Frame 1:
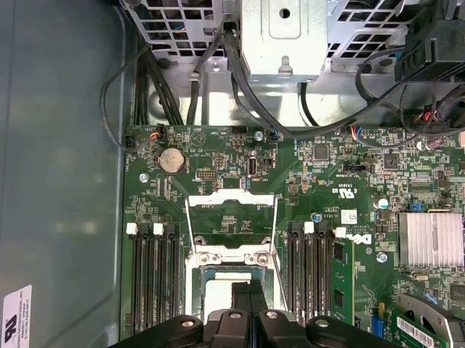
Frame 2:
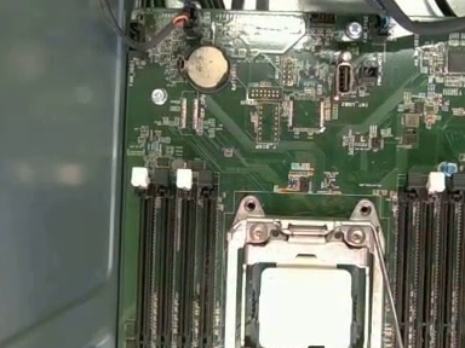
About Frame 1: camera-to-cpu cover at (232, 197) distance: 23.3 cm
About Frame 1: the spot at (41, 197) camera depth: 13.8 cm
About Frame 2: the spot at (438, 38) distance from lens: 22.7 cm
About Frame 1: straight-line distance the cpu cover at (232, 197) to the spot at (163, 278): 8.5 cm
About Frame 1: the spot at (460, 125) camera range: 23.8 cm
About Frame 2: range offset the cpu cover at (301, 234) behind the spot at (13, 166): 7.5 cm
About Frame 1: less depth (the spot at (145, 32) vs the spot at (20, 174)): The spot at (20, 174)
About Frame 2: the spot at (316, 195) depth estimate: 23.1 cm
